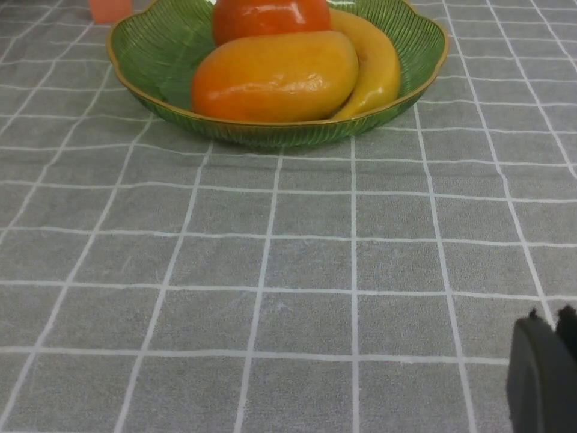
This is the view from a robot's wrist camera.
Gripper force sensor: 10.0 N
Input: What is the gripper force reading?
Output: The gripper force reading is 10.0 N.
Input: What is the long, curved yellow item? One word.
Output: Banana
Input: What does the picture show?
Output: A green dish of fruit sits on a grey cloth with a white grid pattern, with part of a dark gripper at the lower right.
Input: Work out which of the plate @ (145, 46) and the mango @ (276, 76) is closer to the camera.
Output: the mango
